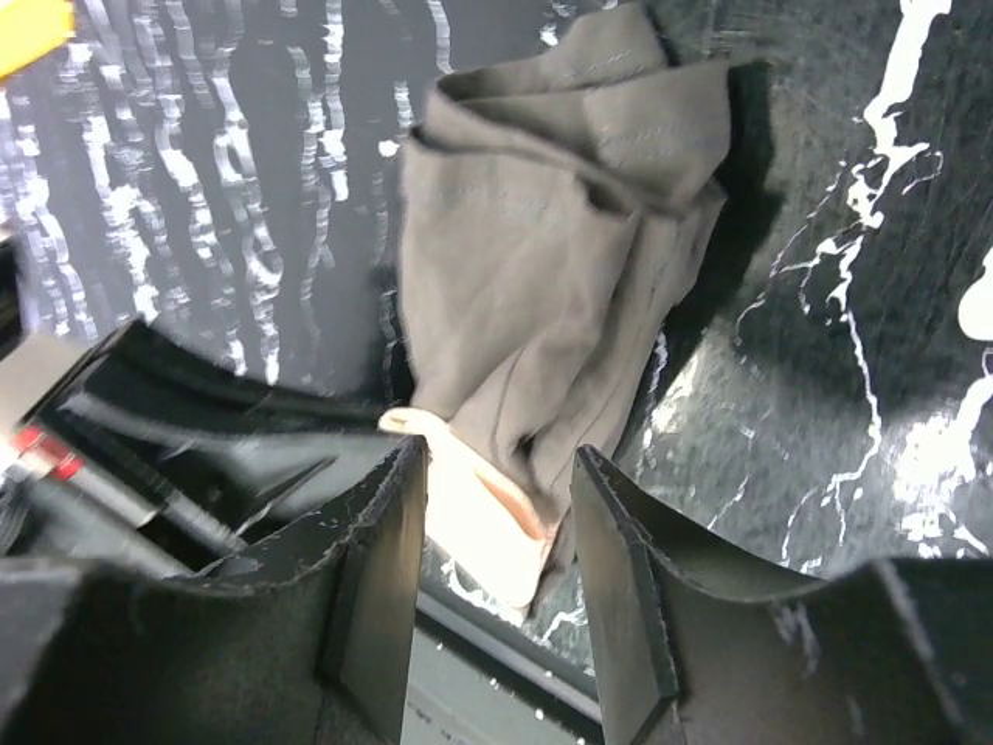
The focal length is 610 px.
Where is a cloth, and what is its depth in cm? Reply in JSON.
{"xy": [563, 194], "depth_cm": 15.7}
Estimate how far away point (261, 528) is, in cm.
23.0
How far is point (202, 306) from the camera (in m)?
0.35
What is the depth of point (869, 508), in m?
0.16
